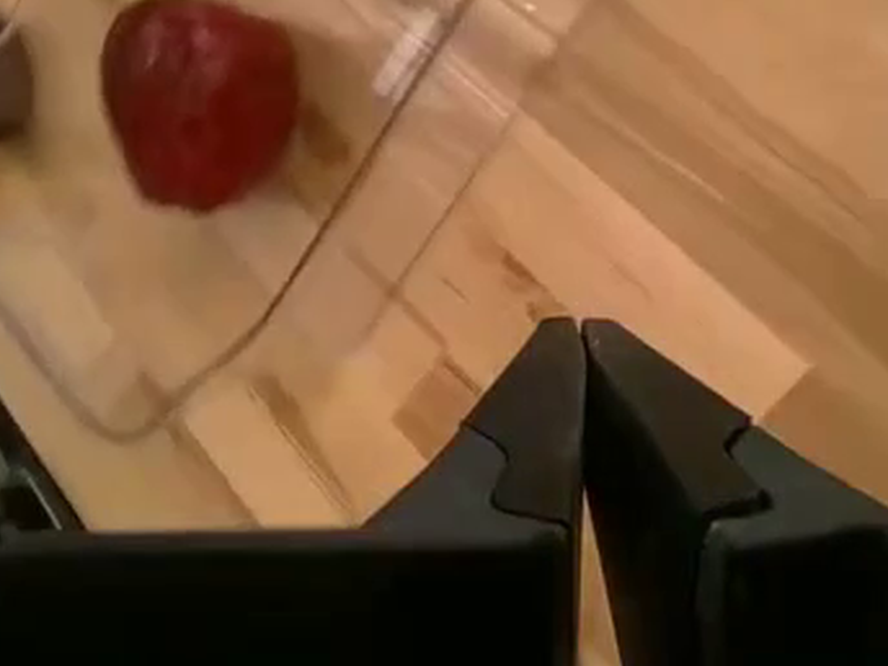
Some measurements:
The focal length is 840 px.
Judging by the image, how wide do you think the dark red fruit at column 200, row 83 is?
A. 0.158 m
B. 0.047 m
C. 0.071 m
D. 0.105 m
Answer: C
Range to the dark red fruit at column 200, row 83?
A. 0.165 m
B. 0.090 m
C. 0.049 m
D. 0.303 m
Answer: D
